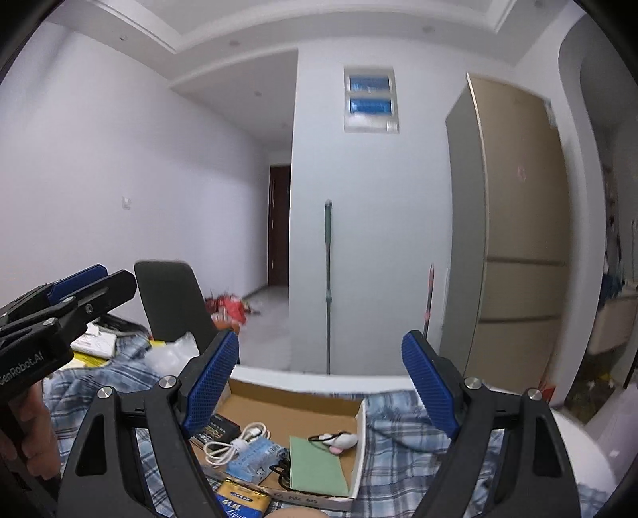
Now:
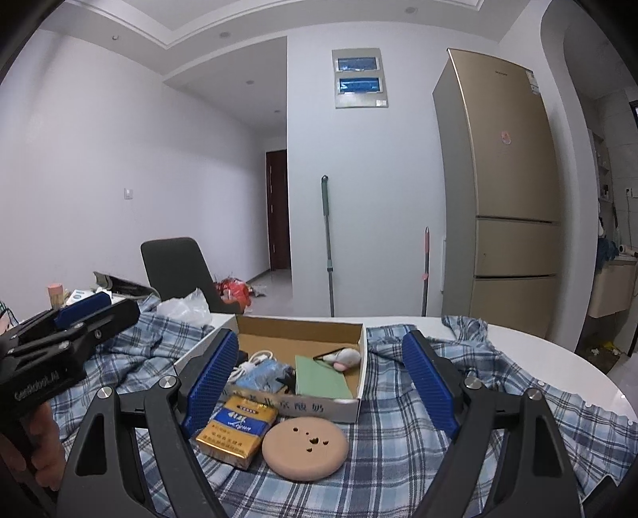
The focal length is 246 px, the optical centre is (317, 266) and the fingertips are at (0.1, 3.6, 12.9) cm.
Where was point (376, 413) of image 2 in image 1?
[369, 500]
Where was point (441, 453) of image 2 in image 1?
out of view
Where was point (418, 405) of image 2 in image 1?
[411, 496]
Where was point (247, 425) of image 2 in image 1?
[242, 514]
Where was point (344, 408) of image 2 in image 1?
[338, 502]
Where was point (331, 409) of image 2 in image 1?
[325, 502]
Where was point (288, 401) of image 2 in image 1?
[282, 494]
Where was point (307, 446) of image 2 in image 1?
out of view
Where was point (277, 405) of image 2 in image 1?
[271, 494]
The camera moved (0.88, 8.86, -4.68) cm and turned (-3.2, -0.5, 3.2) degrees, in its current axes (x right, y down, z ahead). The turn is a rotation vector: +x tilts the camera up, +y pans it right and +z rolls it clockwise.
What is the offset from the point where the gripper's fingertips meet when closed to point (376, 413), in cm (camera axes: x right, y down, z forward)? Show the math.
In image 1: (369, 500)
Lens distortion: too large to triangulate
Estimated depth ≈ 24.3 cm
Right of the camera ≈ 6.8 cm
Down from the camera ≈ 17.1 cm
Offset = (right, down, depth) - fingertips = (6.8, 17.1, 24.3) - (0.1, 3.6, 12.9) = (6.7, 13.5, 11.4) cm
Between the fingers? no
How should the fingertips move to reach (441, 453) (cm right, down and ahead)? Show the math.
In image 1: out of view, so can't triangulate
Estimated depth ≈ 16.4 cm
Right of the camera ≈ 12.1 cm
Down from the camera ≈ 18.3 cm
Offset = (right, down, depth) - fingertips = (12.1, 18.3, 16.4) - (0.1, 3.6, 12.9) = (12.0, 14.7, 3.5) cm
Between the fingers? no
